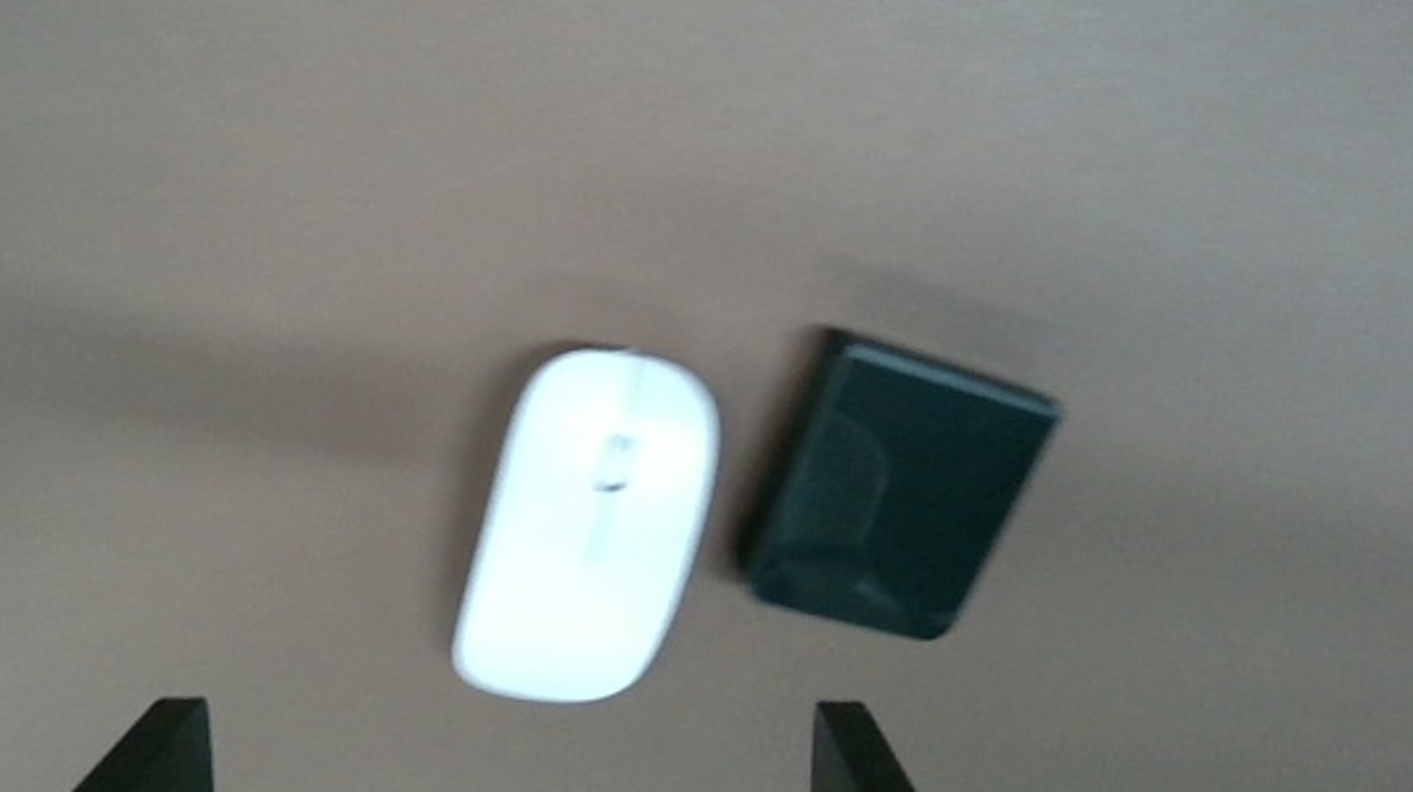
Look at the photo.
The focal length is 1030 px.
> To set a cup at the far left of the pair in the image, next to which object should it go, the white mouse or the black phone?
the white mouse
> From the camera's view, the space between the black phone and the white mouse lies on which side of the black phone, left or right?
left
